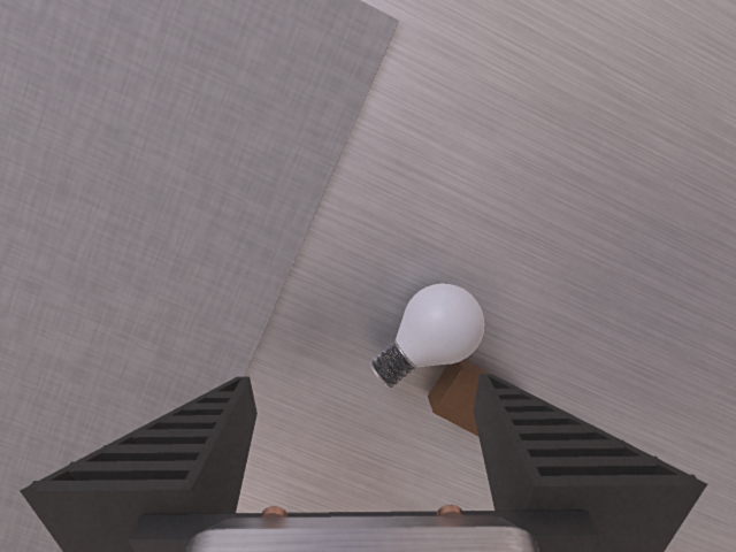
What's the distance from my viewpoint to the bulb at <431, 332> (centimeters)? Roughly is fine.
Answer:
14
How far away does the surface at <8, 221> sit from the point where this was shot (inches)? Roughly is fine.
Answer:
6
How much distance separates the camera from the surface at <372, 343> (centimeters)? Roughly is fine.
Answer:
17
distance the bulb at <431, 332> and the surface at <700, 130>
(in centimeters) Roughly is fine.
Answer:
13
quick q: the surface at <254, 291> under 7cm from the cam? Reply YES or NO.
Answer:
NO
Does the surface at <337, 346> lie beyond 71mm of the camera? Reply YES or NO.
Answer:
YES
